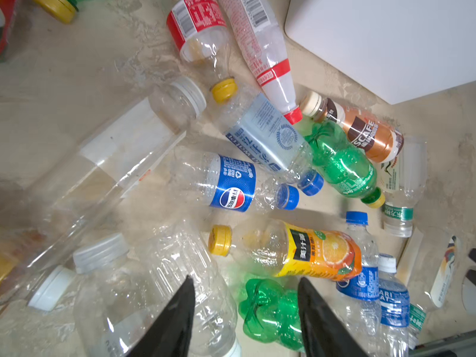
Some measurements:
keeping the gripper still, which horizontal direction in the frame should the orange-labelled bottle at pixel column 371, row 134 go to line up with it?
Answer: Left
Tell me if the gripper is on the right or left side of the orange-label bottle at pixel column 323, row 252 as shown in the photo.
Answer: Left
Is the yellow cap at pixel column 220, row 236 at a distance of more than 23 cm from the gripper's fingertips, in a straight line? Answer yes or no.
Answer: No
For the blue-capped bottle at pixel column 214, row 180 to end up at the orange-labelled bottle at pixel column 371, row 134, does it shift right or left?
Answer: Right
